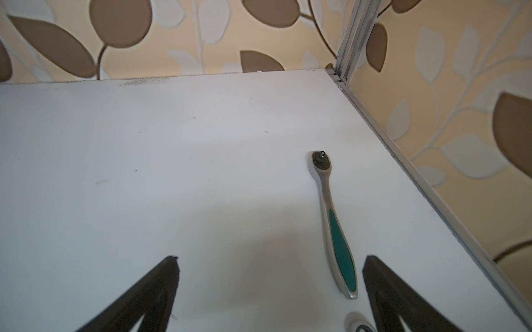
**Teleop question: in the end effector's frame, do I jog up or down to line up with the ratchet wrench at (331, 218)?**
Down.

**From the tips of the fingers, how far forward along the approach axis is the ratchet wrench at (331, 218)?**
Around 11.0 cm.

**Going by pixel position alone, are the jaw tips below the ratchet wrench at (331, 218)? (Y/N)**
Y.

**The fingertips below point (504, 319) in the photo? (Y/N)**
N.

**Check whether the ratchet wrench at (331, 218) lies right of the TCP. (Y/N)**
Y.

